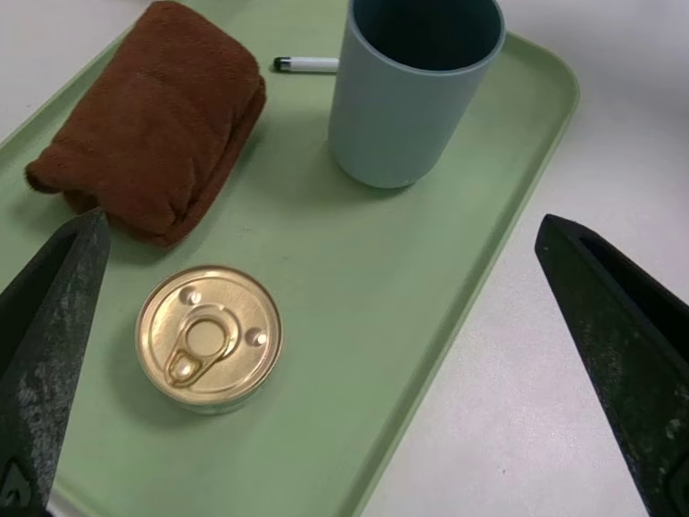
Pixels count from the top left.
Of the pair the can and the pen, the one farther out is the pen.
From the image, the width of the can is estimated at 6.5 cm.
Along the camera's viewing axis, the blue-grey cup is 29.8 cm out.
